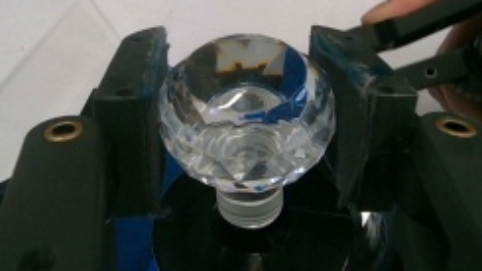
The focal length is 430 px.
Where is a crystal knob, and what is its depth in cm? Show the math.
Location: (246, 103)
Edge pixels: (189, 172), (314, 67)
Size in pixels = sqrt((314 - 189)^2 + (172 - 67)^2) = 163 px
Real size: about 3.6 cm
Depth = focal length * real size / size in pixels = 430 * 3.6 / 163 = 9.5 cm
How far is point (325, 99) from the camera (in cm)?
9.5
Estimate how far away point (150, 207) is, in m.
0.088
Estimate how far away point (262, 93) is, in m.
0.094
